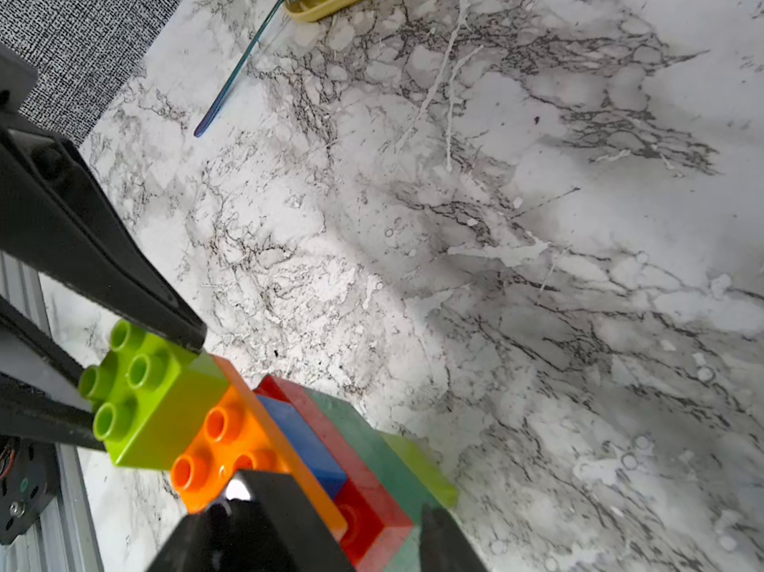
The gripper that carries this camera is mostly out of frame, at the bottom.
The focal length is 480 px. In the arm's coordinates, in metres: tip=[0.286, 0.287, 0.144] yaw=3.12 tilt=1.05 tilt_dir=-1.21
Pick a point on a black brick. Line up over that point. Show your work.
Black brick: pixel (274, 570)
Where the gripper would land: (316, 546)
Error right in the picture ≈ -0.001 m
Error up in the picture ≈ -0.004 m
Picture right, in the arm's axes = (cos(yaw), sin(yaw)) = (cos(3.12), sin(3.12)) = (-1.000, 0.022)
Picture up, in the arm's axes = (-sin(yaw), cos(yaw)) = (-0.022, -1.000)
Move = error right * picture right + error up * picture up = -0.001 * (-1.000, 0.022) + (-0.004) * (-0.022, -1.000) = (0.001, 0.004) m
New position = tip + move = (0.286, 0.287) + (0.001, 0.004) = (0.287, 0.291) m
Length of the move = sqrt(0.001^2 + 0.004^2) = 0.004 m
Already lined up (within 0.02 m)? 0.004 < 0.02, so yes
